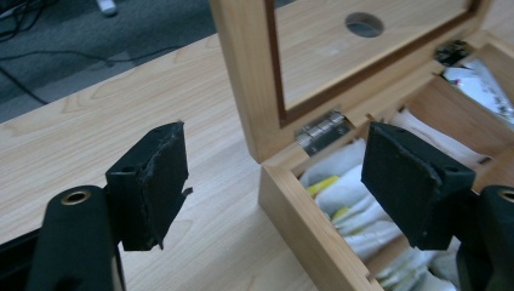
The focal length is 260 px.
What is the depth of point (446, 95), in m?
0.19
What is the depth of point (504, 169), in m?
0.18
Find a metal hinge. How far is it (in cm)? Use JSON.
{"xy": [329, 127], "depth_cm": 17.0}
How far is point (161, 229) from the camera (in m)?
0.08
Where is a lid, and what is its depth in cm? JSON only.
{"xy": [318, 52], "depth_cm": 30.8}
